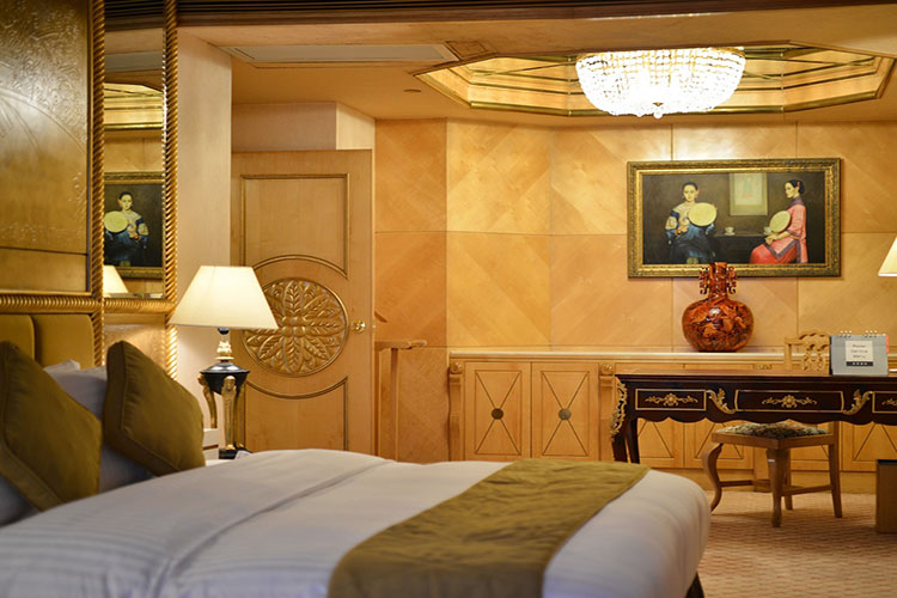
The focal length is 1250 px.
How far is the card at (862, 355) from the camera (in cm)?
612.7
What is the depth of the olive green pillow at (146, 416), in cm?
385.2
